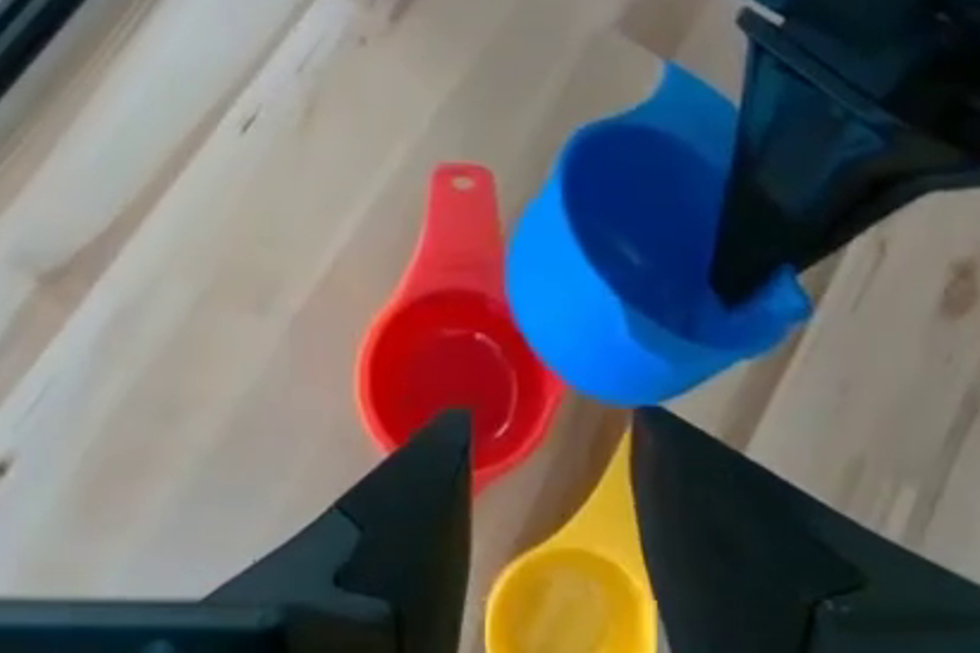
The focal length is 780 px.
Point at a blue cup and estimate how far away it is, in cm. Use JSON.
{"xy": [625, 324], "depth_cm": 18.1}
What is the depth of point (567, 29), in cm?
42.2
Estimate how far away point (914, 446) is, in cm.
39.3
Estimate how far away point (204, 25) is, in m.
0.400
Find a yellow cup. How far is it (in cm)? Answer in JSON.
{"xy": [572, 601], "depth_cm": 35.6}
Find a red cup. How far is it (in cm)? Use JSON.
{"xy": [445, 355], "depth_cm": 36.2}
